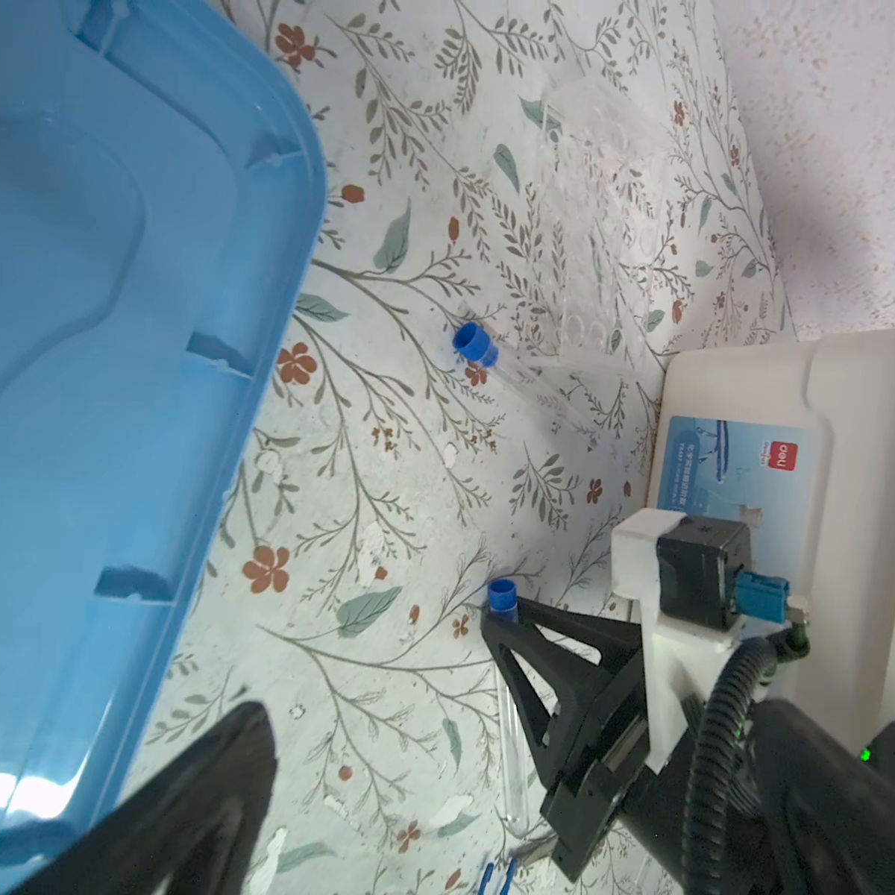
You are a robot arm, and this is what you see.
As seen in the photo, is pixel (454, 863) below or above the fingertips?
In the photo, pixel (454, 863) is below the fingertips.
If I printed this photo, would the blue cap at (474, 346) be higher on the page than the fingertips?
Yes.
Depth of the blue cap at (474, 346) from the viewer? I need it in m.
It's about 0.238 metres away.
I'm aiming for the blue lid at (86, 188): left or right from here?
I'm going with left.
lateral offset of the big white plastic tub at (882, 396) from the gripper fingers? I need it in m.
My estimate is 0.197 metres to the right.
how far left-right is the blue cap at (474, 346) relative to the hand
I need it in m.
0.019 metres to the left, roughly.
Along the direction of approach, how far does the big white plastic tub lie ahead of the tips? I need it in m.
0.185 metres forward.
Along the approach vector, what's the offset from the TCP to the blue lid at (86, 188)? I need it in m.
Approx. 0.099 metres.
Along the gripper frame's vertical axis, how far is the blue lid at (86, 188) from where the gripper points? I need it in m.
It's 0.085 metres up in the gripper's frame.
